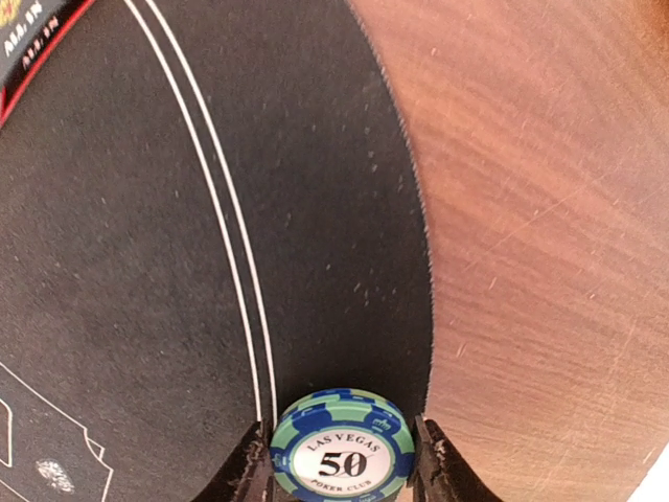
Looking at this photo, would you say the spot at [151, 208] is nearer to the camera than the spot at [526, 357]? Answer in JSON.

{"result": true}

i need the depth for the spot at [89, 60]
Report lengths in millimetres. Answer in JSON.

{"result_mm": 75}

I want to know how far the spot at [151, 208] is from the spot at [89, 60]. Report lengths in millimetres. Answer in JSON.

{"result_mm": 51}

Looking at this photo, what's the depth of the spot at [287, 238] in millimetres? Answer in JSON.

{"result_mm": 90}

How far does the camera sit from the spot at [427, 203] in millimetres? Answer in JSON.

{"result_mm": 94}

